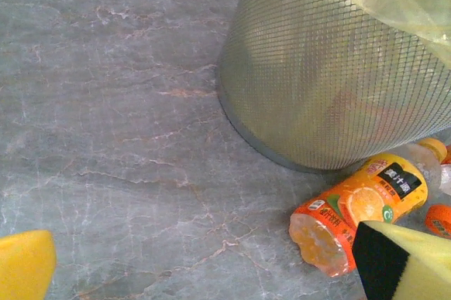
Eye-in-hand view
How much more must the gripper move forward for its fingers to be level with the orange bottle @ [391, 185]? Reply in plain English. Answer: 15.8 cm from the fingertips.
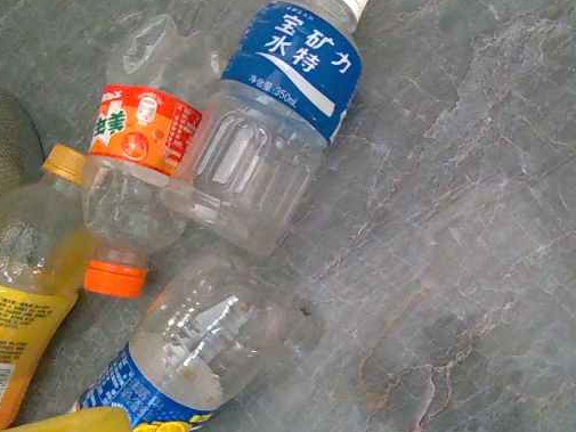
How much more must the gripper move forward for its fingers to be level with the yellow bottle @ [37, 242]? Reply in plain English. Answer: 15.7 cm from the fingertips.
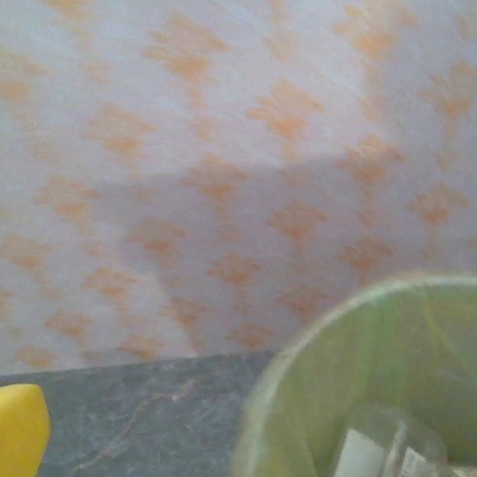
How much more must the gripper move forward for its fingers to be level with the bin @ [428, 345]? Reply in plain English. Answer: 20.7 cm from the fingertips.
